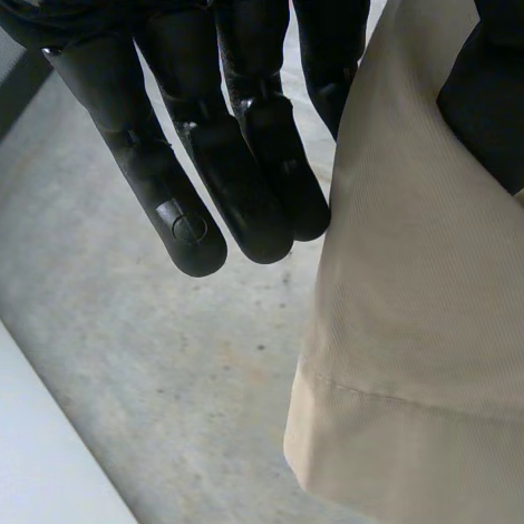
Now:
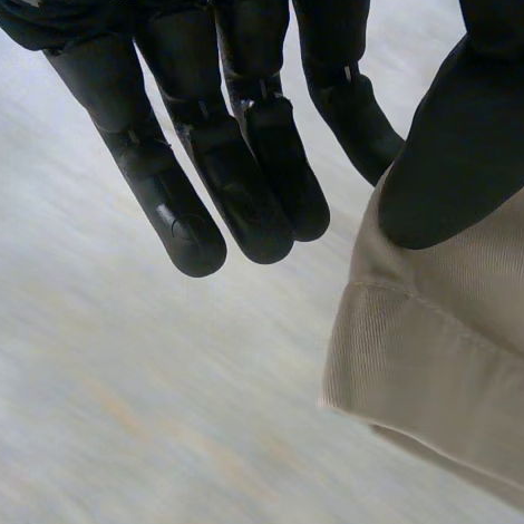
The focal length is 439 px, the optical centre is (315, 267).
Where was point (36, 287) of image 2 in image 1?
[228, 350]
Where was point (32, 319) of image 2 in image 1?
[229, 382]
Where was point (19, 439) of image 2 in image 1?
[230, 502]
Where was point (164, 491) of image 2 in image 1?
out of view
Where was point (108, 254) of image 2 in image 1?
[288, 311]
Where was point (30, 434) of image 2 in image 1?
[239, 496]
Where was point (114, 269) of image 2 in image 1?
[295, 325]
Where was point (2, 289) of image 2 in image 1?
[202, 355]
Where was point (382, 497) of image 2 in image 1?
out of view
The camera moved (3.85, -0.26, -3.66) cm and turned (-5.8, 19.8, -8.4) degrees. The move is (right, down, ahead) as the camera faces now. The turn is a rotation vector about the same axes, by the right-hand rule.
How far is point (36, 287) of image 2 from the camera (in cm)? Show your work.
Same point in image 1: (228, 350)
Lens distortion: small
Without the rotation = (228, 350) rotated by (5.8, -19.8, 8.4) degrees = (44, 286)
Disparity in x = 44 - 36 = 8 px, too small to triangulate
Depth by eye ≈ 60.1 cm
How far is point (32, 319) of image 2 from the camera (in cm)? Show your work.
Same point in image 1: (229, 382)
Lens distortion: small
Without the rotation = (229, 382) rotated by (5.8, -19.8, 8.4) degrees = (41, 321)
Disparity in x = 41 - 32 = 9 px, too small to triangulate
Depth by eye ≈ 58.9 cm
